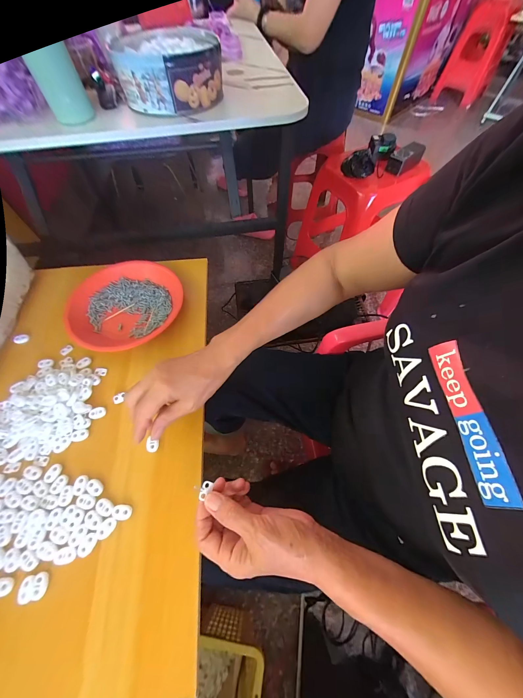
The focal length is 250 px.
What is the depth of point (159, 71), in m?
0.46
